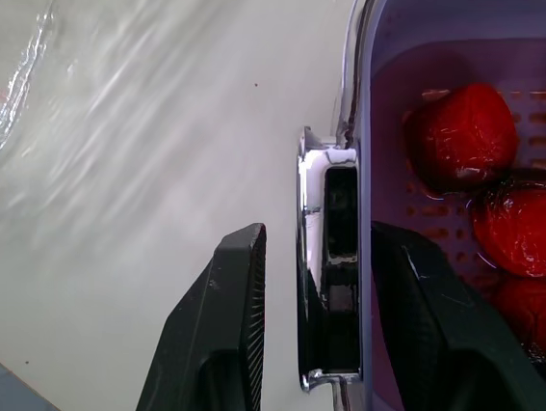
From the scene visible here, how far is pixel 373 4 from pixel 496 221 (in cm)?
7.6

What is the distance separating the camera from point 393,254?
75 millimetres

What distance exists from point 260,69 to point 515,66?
0.088m

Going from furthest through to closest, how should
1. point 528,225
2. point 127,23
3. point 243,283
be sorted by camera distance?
point 127,23, point 528,225, point 243,283

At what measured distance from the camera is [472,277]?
12.3 centimetres

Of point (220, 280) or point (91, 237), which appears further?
point (91, 237)

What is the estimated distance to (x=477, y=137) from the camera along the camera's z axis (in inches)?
4.19

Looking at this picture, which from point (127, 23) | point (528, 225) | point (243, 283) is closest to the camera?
point (243, 283)

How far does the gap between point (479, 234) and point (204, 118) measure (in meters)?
0.106

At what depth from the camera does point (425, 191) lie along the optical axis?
12.5 cm

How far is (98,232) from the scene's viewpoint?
0.491 ft

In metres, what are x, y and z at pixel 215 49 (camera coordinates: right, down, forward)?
(-0.022, -0.060, 0.145)

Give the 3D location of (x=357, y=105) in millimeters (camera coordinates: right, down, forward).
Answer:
(17, -19, 73)

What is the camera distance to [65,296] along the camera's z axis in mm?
151

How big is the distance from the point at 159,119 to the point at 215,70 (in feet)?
0.094

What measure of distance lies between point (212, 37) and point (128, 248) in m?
0.088

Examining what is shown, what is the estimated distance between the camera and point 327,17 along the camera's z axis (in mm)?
140

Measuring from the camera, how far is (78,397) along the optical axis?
0.495ft

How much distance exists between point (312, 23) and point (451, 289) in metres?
0.115

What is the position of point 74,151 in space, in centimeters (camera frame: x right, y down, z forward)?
(-7.8, -2.1, 14.9)

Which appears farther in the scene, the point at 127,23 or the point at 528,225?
the point at 127,23

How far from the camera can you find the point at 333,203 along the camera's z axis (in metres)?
0.073

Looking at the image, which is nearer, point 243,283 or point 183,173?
point 243,283
